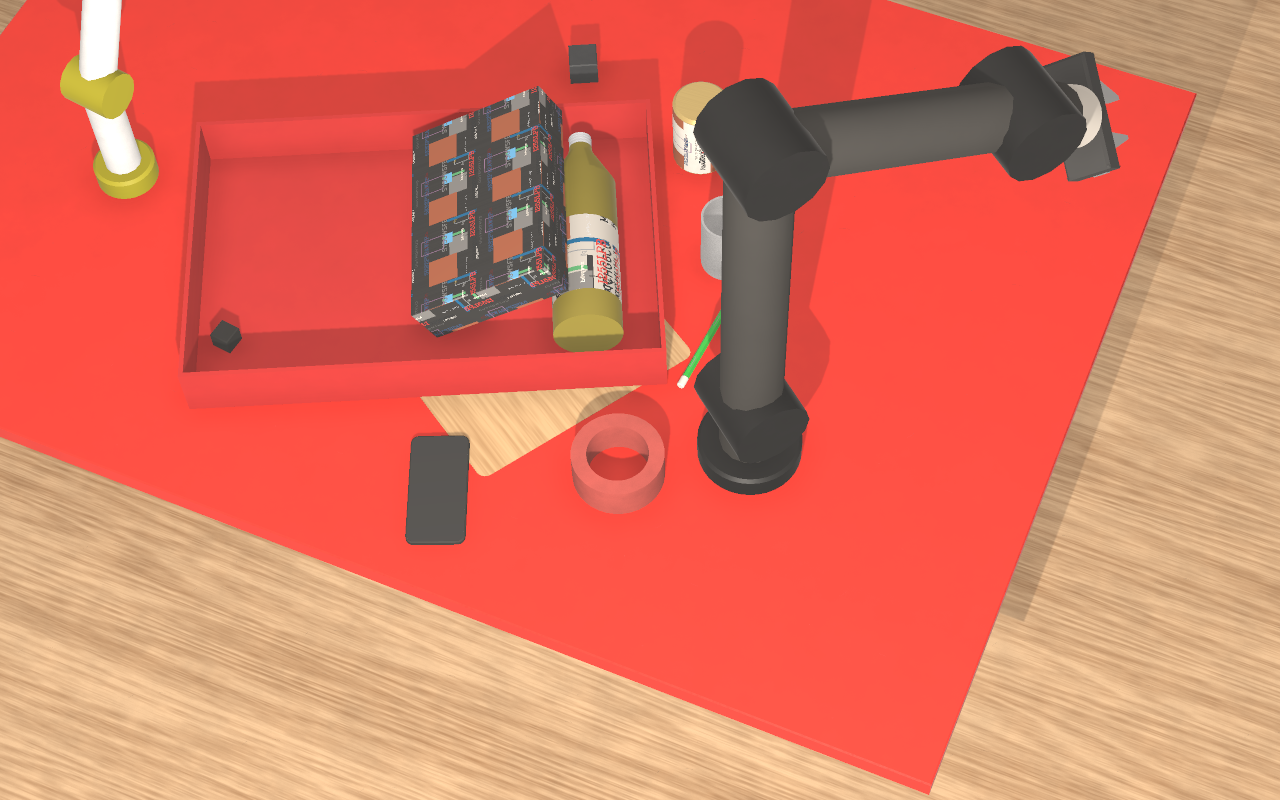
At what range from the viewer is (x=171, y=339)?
9.321 feet

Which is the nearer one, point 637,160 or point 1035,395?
point 1035,395

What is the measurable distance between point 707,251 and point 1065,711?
0.91 metres

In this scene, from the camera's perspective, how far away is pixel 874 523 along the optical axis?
8.784ft

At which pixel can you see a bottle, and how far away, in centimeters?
(589,255), 278.6 centimeters

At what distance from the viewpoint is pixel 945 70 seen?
3050 millimetres

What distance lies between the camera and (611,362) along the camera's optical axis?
107.89 inches

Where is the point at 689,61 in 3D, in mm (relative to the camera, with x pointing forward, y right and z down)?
(3068, 68, -468)

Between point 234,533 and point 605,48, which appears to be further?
point 234,533

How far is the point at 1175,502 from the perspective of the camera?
3.39 metres

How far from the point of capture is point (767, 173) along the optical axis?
7.119 ft

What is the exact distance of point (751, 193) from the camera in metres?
2.18

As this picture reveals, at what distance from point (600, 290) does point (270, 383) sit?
424 mm

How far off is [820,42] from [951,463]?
2.267 ft

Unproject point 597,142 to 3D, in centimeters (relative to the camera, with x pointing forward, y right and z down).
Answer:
(299.2, -5.7, -34.7)

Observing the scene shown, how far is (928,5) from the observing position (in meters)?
3.93

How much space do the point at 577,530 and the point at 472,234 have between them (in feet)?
1.34

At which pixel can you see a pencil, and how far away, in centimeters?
[700, 351], 280.3 centimeters

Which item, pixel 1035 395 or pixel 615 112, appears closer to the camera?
pixel 1035 395
